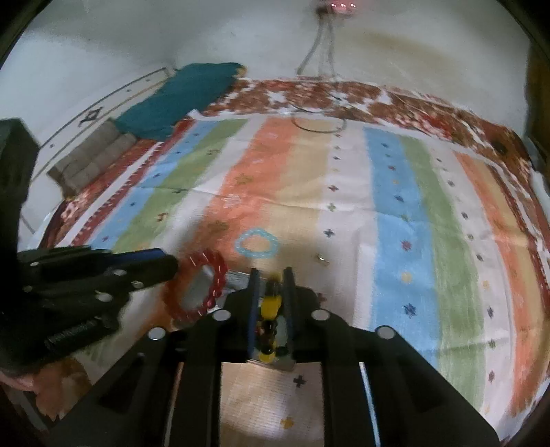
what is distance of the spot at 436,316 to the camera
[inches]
approx. 8.6in
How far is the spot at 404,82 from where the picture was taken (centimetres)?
approx. 65.3cm
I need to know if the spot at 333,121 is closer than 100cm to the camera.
yes
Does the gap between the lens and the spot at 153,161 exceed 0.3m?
yes
